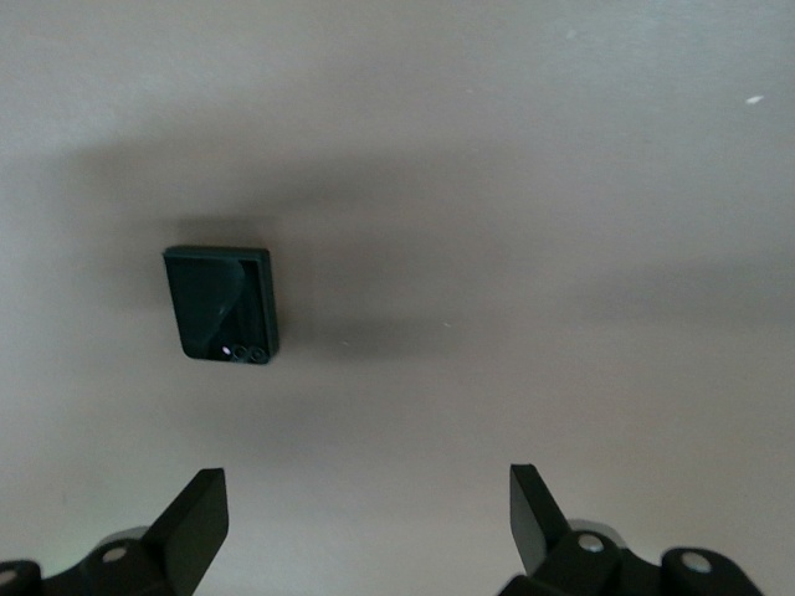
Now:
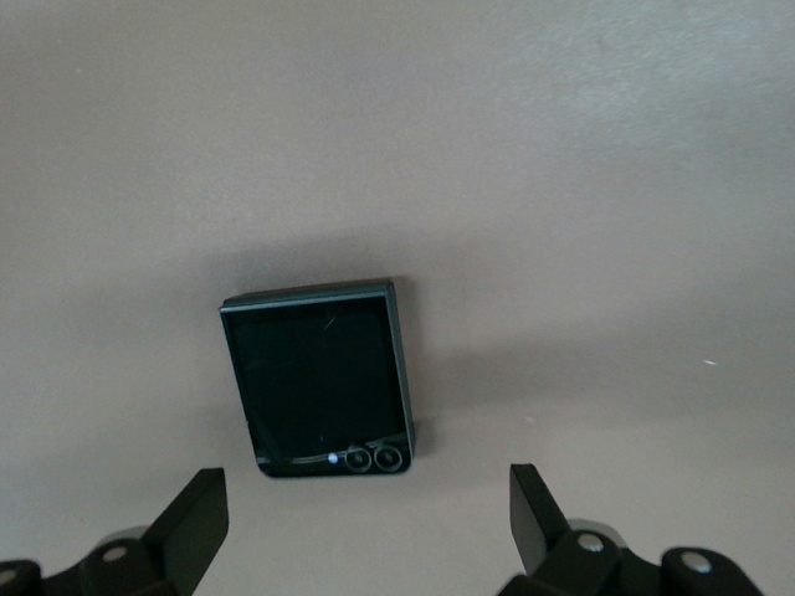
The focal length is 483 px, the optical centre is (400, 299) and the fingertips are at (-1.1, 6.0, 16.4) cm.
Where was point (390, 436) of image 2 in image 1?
[259, 341]
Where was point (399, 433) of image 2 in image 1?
[263, 340]
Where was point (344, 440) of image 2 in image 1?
[232, 340]
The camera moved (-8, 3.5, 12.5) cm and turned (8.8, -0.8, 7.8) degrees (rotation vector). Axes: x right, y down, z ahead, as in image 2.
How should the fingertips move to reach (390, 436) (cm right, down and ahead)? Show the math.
Match in image 1: (259, 341)
Lens distortion: small
Without the rotation = (259, 341) rotated by (-8.8, 0.8, -7.8) degrees = (275, 436)
Shift in x = 275 - 390 = -115 px
Pixels from centre = 275 - 400 = -125 px
Depth = (focal length * move right - pixels from centre * move ahead) / shift = (483 * (-8) - (-125) * 12.5) / (-115) = (-3864 - (-1562.5)) / (-115) = -2301.5 / (-115) = 20.0 cm
Right of the camera = (x - centre x) * depth / focal length = (390 - 400) * 20.0 / 483 = -0.4 cm
Down from the camera = (y - centre y) * depth / focal length = (436 - 299) * 20.0 / 483 = 5.7 cm
Offset = (right, down, depth) - fingertips = (-0.4, 5.7, 20.0) - (-1.1, 6.0, 16.4) = (0.7, -0.3, 3.6) cm
Would the fingertips close on that exact spot? no
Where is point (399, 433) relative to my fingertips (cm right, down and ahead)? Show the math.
Match in image 1: (263, 340)
Lens distortion: small
Without the rotation = (263, 340) rotated by (-8.8, 0.8, -7.8) degrees = (279, 434)
Shift in x = 279 - 399 = -120 px
Pixels from centre = 279 - 400 = -121 px
Depth = (focal length * move right - pixels from centre * move ahead) / shift = (483 * (-8) - (-121) * 12.5) / (-120) = (-3864 - (-1512.5)) / (-120) = -2351.5 / (-120) = 19.6 cm
Right of the camera = (x - centre x) * depth / focal length = (399 - 400) * 19.6 / 483 = 0.0 cm
Down from the camera = (y - centre y) * depth / focal length = (433 - 299) * 19.6 / 483 = 5.4 cm
Offset = (right, down, depth) - fingertips = (0.0, 5.4, 19.6) - (-1.1, 6.0, 16.4) = (1.1, -0.6, 3.2) cm
Would the fingertips close on that exact spot? no
